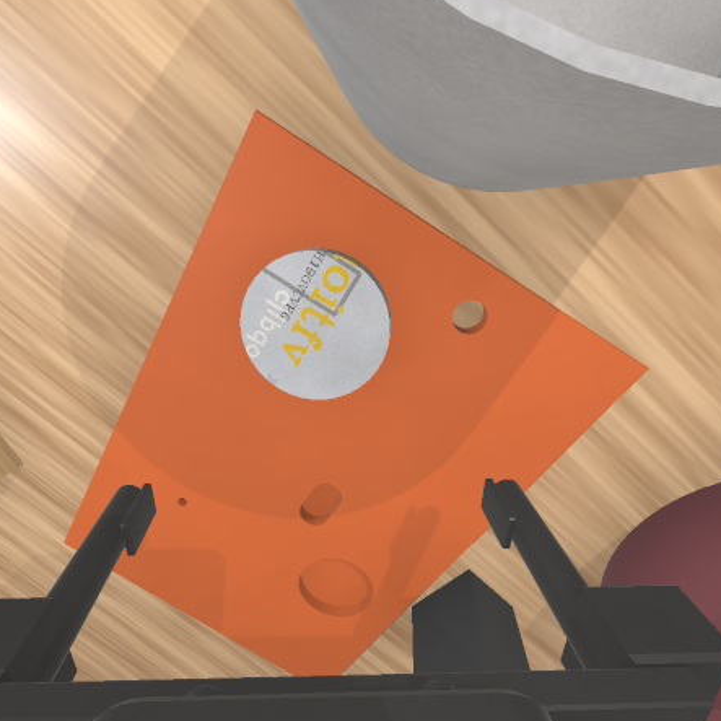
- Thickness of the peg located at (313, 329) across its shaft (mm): 49 millimetres
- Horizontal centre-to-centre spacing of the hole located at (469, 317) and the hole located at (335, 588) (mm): 128 millimetres
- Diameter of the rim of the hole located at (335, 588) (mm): 33 millimetres
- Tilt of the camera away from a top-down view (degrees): 19°
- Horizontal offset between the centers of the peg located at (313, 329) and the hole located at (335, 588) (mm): 118 millimetres
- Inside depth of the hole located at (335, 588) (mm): 6 millimetres
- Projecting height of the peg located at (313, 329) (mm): 10 millimetres
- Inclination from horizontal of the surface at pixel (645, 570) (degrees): 78°
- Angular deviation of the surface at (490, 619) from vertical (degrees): 0°
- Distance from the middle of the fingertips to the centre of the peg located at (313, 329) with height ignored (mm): 41 millimetres
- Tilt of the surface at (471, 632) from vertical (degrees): 1°
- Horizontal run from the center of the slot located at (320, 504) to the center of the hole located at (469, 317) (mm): 92 millimetres
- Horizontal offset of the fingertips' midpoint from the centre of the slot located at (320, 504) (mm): 35 millimetres
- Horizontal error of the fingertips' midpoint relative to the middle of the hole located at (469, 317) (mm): 61 millimetres
